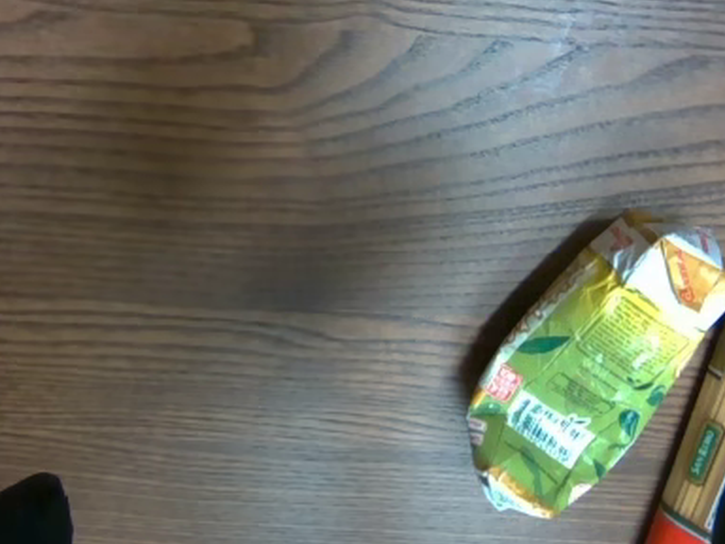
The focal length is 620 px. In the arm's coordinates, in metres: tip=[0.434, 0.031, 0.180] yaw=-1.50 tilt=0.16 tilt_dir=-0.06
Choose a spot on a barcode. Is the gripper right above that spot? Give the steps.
Barcode: at (557, 433)
Spot straight below the gripper: (372, 242)
Error right in the image ≈ 0.080 m
Error up in the image ≈ -0.074 m
Image right, in the arm's axes = (cos(yaw), sin(yaw)) = (cos(-1.50), sin(-1.50)) = (0.071, -0.997)
Image up, in the arm's axes = (-sin(yaw), cos(yaw)) = (0.997, 0.071)
Move = error right × image right + error up × image up = 0.080 × (0.071, -0.997) + (-0.074) × (0.997, 0.071) = (-0.068, -0.085) m
Target = tip + move = (0.434, 0.031) + (-0.068, -0.085) = (0.366, -0.054) m
Length of the move = √((-0.068)² + (-0.085)²) = 0.109 m
Lined up (within 0.02 m)? 0.109 ≥ 0.02, so no
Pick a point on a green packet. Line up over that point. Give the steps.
Green packet: at (599, 346)
Spot straight below the gripper: (372, 242)
Error right in the image ≈ 0.090 m
Error up in the image ≈ -0.030 m
Image right, in the arm's axes = (cos(yaw), sin(yaw)) = (cos(-1.50), sin(-1.50)) = (0.071, -0.997)
Image up, in the arm's axes = (-sin(yaw), cos(yaw)) = (0.997, 0.071)
Move = error right × image right + error up × image up = 0.090 × (0.071, -0.997) + (-0.030) × (0.997, 0.071) = (-0.024, -0.092) m
Target = tip + move = (0.434, 0.031) + (-0.024, -0.092) = (0.410, -0.061) m
Length of the move = √((-0.024)² + (-0.092)²) = 0.095 m
Already lined up (within 0.02 m)? 0.095 ≥ 0.02, so no
